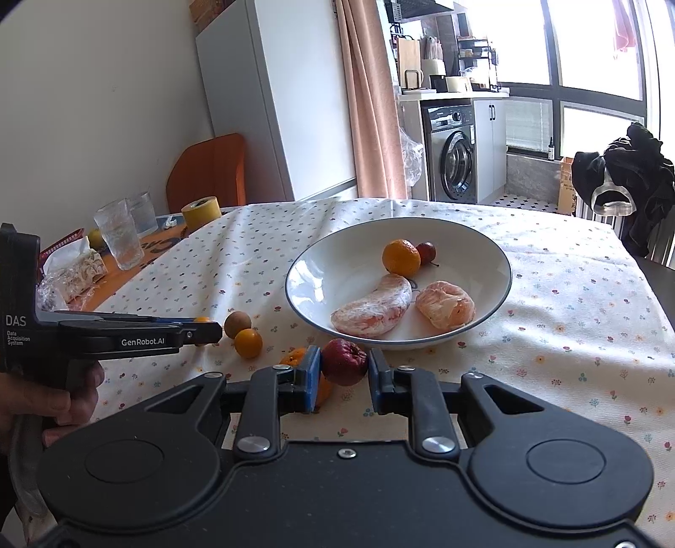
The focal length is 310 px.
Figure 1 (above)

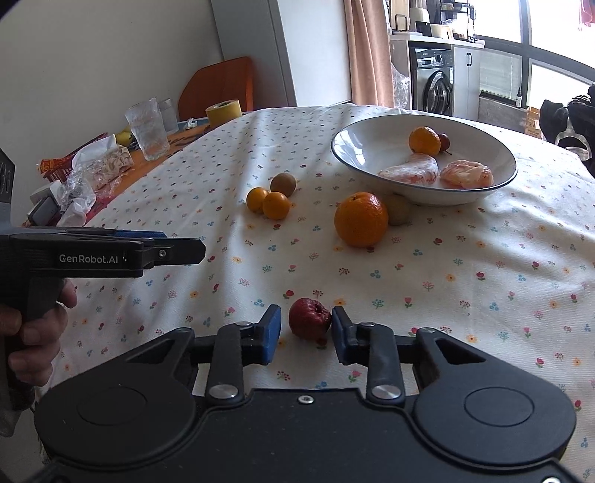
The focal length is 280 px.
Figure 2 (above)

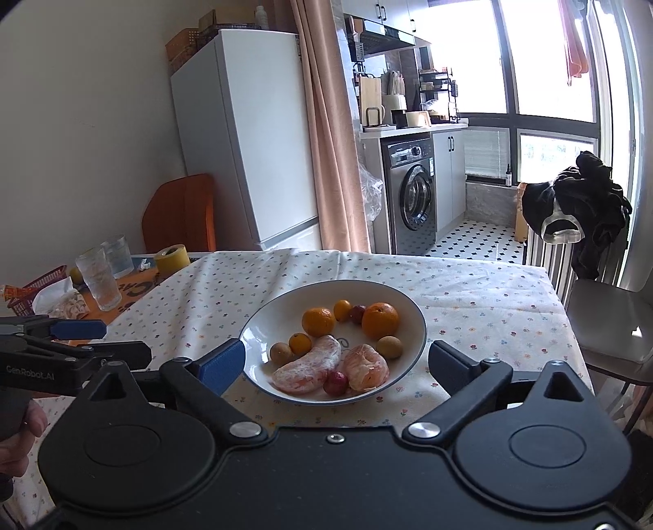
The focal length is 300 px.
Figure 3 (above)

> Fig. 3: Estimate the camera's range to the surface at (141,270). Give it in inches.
26.4 inches
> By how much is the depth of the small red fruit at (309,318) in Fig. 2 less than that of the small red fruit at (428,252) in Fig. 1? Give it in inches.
7.3 inches
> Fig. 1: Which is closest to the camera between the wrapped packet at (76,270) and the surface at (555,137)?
The wrapped packet at (76,270)
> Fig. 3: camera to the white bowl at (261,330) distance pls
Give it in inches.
14.0 inches
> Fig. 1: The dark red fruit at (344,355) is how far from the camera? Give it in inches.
4.9 inches
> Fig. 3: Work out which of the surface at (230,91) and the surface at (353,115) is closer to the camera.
The surface at (230,91)
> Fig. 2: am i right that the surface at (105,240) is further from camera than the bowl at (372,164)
No
